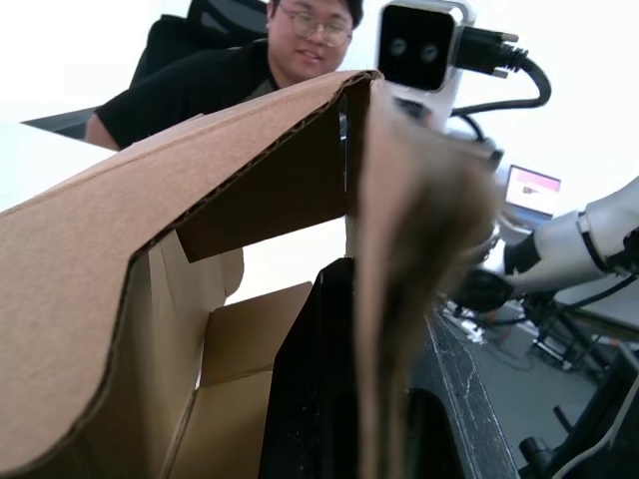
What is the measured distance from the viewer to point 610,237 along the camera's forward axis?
0.310 meters

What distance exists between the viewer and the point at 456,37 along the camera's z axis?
19.9 cm

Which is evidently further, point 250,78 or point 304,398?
point 250,78

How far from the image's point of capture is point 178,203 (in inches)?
2.04

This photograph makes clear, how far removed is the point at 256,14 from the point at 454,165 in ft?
3.190

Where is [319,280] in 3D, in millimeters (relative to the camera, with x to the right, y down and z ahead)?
(0, 9, 83)

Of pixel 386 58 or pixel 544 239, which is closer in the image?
pixel 386 58

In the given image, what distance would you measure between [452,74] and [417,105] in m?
0.023

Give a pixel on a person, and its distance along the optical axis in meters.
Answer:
[250,69], 0.877 meters

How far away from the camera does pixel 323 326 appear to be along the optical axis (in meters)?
0.071

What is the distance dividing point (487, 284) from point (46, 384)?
376 millimetres

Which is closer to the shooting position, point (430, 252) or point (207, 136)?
point (207, 136)

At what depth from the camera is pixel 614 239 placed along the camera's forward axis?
0.309m

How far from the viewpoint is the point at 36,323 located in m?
0.058

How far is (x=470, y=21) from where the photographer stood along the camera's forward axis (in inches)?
8.04

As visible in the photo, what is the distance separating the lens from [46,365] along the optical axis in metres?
0.056

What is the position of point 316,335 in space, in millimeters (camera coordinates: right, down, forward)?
(-1, 17, 69)

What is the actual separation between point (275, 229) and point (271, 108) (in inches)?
2.65
